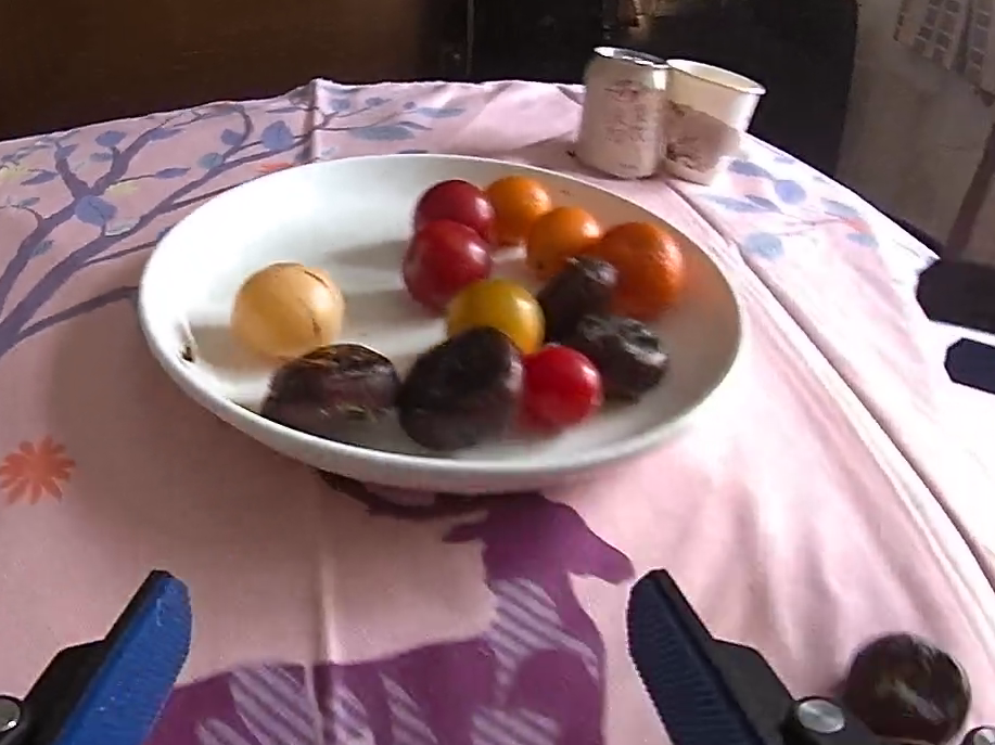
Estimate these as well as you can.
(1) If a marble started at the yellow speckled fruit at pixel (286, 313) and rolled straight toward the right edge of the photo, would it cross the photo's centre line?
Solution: Yes
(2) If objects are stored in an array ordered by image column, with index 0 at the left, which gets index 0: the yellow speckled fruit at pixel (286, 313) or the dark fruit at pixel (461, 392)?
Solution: The yellow speckled fruit
